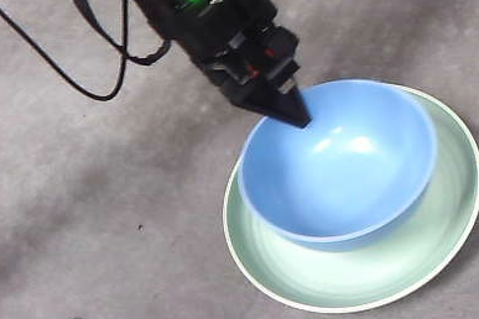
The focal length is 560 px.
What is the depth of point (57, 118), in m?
0.619
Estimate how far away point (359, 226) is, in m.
0.414
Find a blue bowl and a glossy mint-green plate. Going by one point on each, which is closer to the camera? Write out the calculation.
Blue bowl: at (334, 182), depth: about 44.2 cm
Glossy mint-green plate: at (375, 275), depth: about 40.0 cm
Comparison: 40.0 < 44.2
Closer to the camera: glossy mint-green plate
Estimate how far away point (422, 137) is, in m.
0.391
